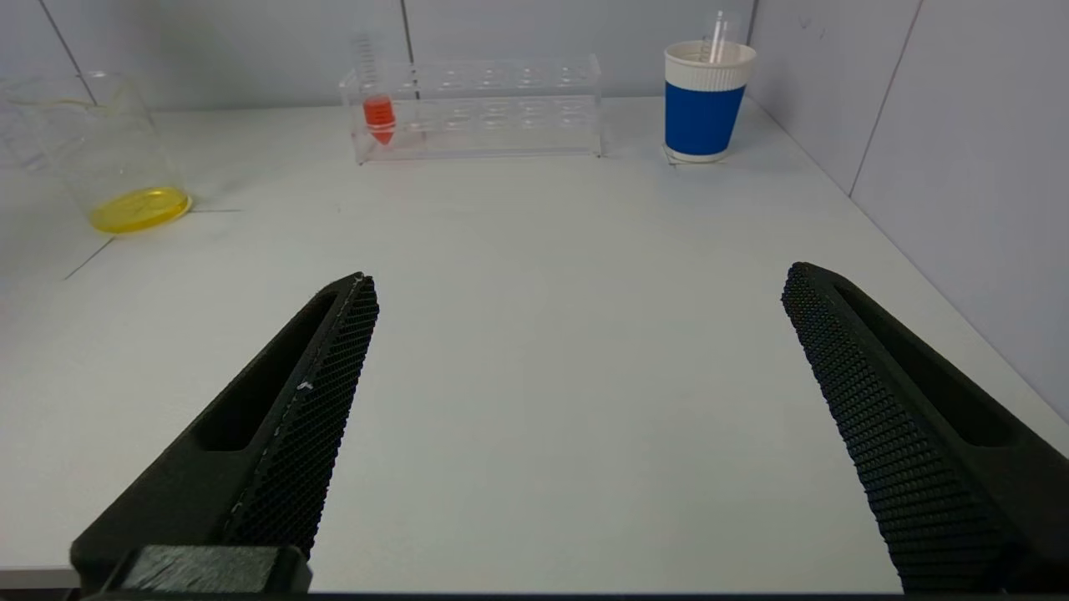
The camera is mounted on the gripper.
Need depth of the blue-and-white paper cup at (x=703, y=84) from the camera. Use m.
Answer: 0.45m.
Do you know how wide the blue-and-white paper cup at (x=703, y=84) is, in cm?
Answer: 6cm.
